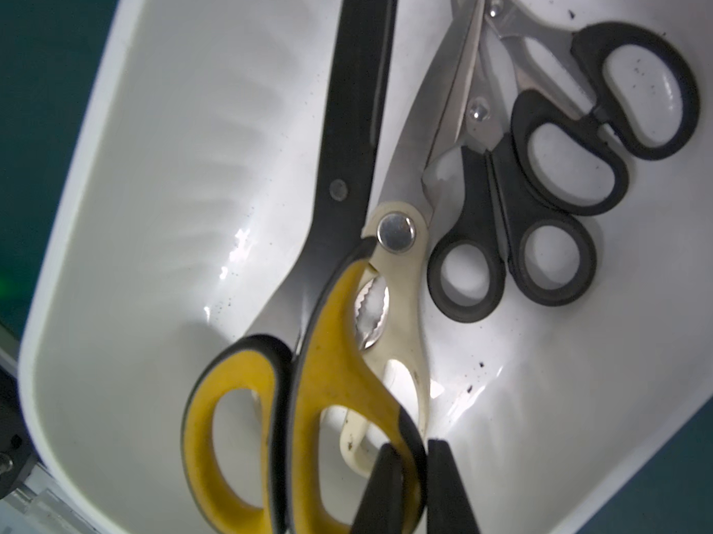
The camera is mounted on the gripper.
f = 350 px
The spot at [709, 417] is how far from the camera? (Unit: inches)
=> 5.3 in
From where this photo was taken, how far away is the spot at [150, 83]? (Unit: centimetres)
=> 10.7 cm
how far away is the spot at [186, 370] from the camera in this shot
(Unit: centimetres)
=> 16.2 cm
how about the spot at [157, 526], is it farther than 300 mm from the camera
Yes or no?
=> no
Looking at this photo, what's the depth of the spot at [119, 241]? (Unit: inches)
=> 4.9 in
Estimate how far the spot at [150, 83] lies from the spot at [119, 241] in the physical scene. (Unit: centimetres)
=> 4.9 cm
